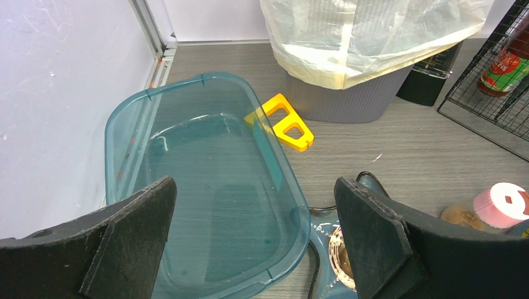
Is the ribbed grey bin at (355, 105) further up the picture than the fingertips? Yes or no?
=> Yes.
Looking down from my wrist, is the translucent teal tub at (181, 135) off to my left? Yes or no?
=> Yes.
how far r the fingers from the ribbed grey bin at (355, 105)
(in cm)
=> 37.1
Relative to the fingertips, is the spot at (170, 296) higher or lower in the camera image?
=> Lower.
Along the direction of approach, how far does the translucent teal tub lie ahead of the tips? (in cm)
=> 27.6
